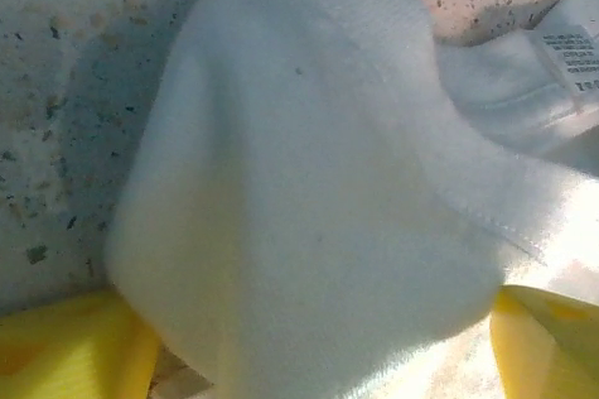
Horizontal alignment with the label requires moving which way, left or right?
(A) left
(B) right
(B) right
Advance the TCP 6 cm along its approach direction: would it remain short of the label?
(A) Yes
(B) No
(A) Yes
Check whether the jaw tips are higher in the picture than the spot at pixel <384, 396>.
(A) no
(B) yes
(B) yes
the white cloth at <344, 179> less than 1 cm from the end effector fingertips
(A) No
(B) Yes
(A) No
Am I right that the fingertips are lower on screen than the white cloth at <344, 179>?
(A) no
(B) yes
(B) yes
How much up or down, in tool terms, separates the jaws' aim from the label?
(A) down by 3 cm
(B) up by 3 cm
(B) up by 3 cm
